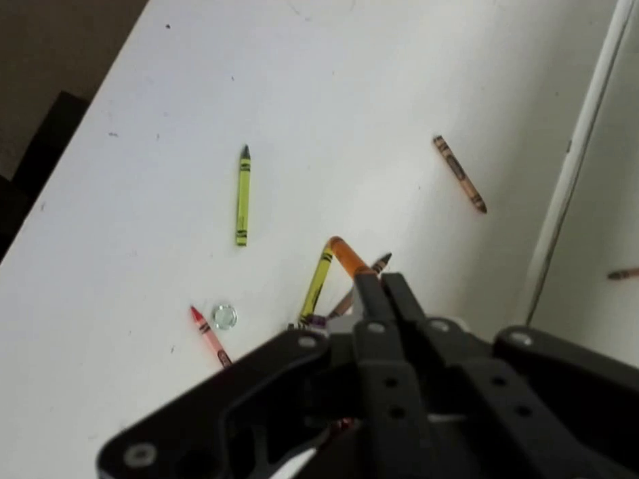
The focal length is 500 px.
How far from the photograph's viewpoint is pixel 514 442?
84mm

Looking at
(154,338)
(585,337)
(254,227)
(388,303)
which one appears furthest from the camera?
(585,337)

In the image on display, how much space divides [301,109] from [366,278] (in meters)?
0.33

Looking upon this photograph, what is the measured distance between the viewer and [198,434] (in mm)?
88

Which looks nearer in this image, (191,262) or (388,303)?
(388,303)

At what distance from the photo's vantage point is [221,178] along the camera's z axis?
43.8 cm

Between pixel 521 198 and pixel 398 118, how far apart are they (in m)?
0.15

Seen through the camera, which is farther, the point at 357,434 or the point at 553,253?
the point at 553,253

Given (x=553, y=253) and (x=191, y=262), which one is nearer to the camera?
(x=191, y=262)

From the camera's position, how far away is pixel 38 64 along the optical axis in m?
1.16

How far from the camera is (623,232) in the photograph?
535 millimetres

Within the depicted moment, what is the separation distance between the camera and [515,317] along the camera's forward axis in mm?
494

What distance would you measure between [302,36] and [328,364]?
1.369 ft

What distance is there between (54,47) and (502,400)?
4.482 feet

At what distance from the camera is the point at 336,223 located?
46.0 centimetres

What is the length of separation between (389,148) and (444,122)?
65 mm

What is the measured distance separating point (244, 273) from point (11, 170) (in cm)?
95.9

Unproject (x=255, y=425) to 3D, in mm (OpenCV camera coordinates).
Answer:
(-13, 37, 99)

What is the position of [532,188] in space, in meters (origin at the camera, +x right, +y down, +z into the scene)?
(0.214, -0.052, 0.515)

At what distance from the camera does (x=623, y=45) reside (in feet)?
1.83

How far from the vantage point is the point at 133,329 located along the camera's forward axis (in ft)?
1.33

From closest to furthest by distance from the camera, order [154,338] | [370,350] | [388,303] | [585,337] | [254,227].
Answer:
[370,350] → [388,303] → [154,338] → [254,227] → [585,337]

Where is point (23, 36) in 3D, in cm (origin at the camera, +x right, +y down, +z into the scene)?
(-71.3, -48.8, 116.3)
